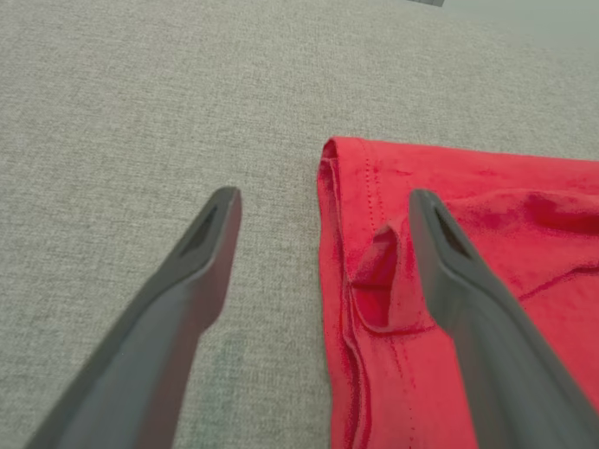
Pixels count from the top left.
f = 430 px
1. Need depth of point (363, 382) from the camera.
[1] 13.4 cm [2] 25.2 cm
[1] 13.4 cm
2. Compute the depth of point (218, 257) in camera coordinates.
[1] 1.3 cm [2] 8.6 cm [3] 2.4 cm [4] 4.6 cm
[2] 8.6 cm
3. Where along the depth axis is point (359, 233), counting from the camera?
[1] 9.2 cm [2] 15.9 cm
[2] 15.9 cm
